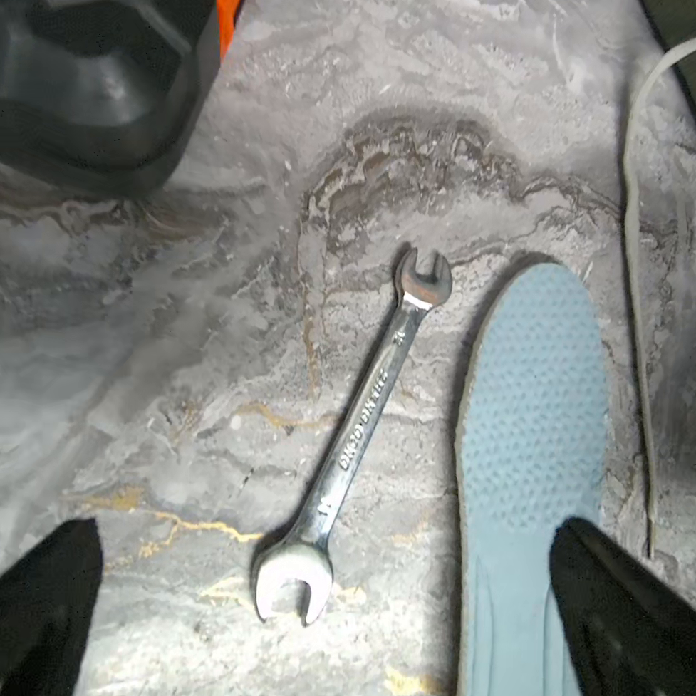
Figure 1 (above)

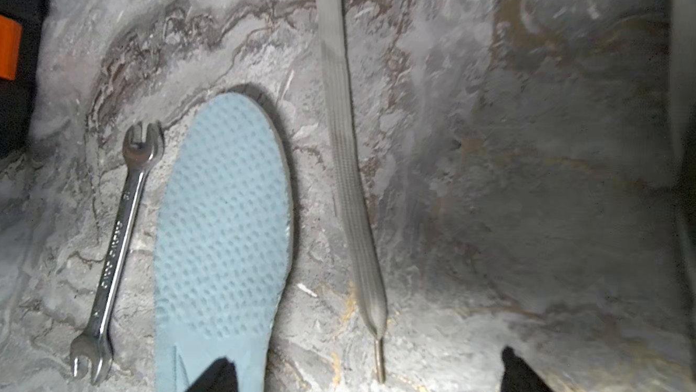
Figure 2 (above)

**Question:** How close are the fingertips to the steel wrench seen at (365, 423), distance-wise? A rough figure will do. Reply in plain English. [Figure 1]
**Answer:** Estimated at 4 inches.

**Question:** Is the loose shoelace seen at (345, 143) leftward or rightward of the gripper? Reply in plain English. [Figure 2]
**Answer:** I'd say left.

